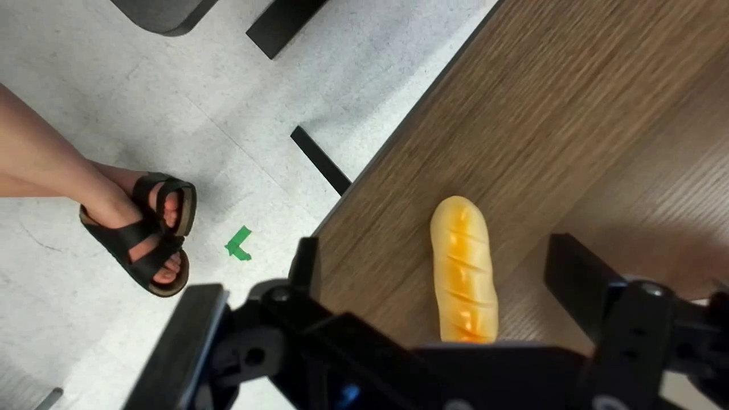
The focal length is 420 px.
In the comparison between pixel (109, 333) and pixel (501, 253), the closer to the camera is pixel (501, 253).
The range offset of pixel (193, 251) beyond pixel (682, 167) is 67.9 cm.
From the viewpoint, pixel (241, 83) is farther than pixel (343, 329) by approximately 74.5 cm.
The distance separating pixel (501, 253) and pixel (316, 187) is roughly 67.3 cm.
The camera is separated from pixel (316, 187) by 88.9 cm.
